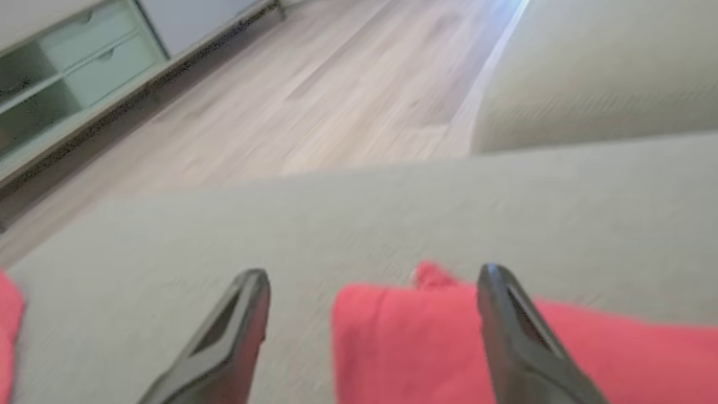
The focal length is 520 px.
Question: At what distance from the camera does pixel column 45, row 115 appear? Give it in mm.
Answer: 2088 mm

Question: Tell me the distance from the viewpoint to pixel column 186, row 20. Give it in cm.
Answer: 239.4 cm

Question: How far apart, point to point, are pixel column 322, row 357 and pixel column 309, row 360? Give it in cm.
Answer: 0.7 cm

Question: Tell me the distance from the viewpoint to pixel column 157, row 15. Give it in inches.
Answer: 89.1 in

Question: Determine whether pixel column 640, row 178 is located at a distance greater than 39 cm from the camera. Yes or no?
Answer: no

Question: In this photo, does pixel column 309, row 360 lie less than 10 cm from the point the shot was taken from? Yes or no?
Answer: no

